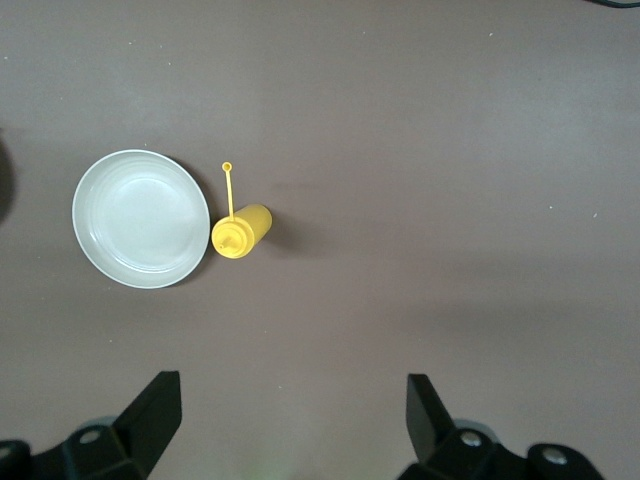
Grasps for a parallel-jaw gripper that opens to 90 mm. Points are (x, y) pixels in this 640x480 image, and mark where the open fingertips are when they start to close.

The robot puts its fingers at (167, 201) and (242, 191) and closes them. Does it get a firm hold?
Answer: No

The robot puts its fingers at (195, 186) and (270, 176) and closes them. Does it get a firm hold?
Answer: No

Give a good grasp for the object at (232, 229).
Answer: [[208, 229], [268, 231]]

